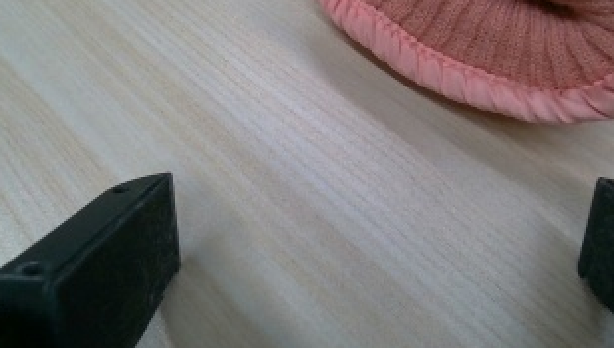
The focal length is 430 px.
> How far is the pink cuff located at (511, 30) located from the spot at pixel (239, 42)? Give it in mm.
75
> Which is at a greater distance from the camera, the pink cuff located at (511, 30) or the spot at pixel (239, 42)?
spot at pixel (239, 42)
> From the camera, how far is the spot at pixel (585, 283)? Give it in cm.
9.4
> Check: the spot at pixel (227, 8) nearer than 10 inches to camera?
yep
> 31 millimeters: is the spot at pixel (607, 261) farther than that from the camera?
yep
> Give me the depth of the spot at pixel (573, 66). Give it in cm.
9.0
